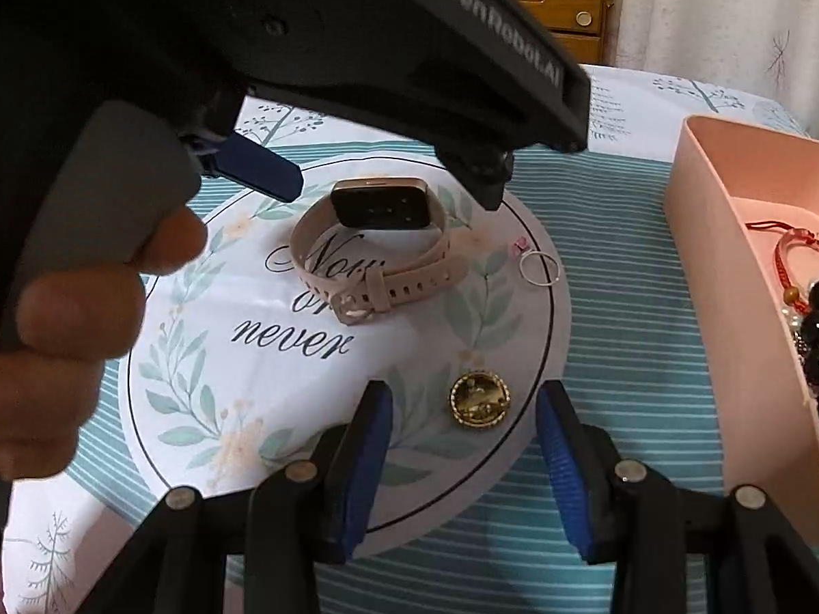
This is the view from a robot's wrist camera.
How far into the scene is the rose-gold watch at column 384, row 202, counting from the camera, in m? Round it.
0.17 m
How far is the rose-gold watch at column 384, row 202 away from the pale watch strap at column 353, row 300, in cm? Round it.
5 cm
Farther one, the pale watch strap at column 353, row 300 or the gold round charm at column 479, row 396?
the pale watch strap
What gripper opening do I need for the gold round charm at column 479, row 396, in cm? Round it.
2 cm
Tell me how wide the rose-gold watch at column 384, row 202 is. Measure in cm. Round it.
7 cm
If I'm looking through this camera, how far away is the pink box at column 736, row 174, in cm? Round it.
18 cm
